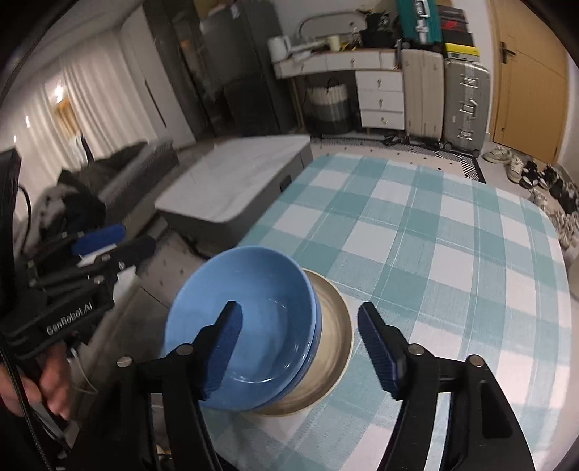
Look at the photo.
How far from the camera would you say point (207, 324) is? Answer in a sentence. The distance between the lens and point (207, 324) is 248 mm.
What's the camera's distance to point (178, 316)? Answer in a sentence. From the lens, point (178, 316) is about 225 mm away.
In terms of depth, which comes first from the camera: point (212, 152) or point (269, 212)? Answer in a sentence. Point (212, 152) and point (269, 212) differ in depth, and the closer of them is point (269, 212).
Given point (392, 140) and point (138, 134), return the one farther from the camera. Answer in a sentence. When point (392, 140) and point (138, 134) are compared by camera distance, the farther is point (138, 134).
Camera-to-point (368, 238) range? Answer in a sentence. Point (368, 238) is at a depth of 369 mm.
